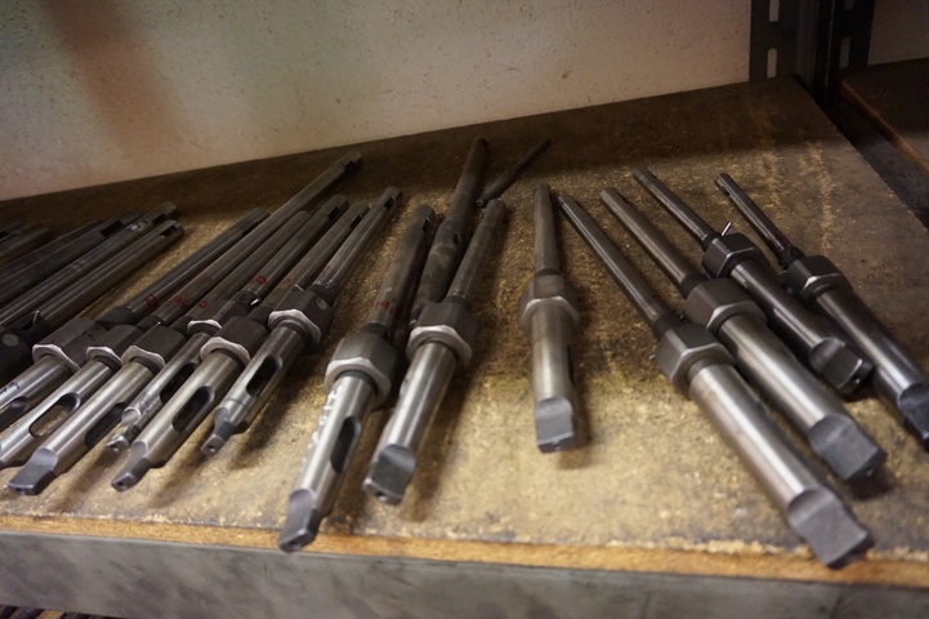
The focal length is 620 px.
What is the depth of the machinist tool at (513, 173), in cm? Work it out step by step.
Opposite edges: (478, 207), (548, 137)
Physical span across the view ≈ 12.8 cm
Span in pixels = √((548 - 478)² + (207 - 137)²) = 99 px
Depth = focal length · physical span / span in pixels = 620 · 12.8 / 99 = 80.2 cm
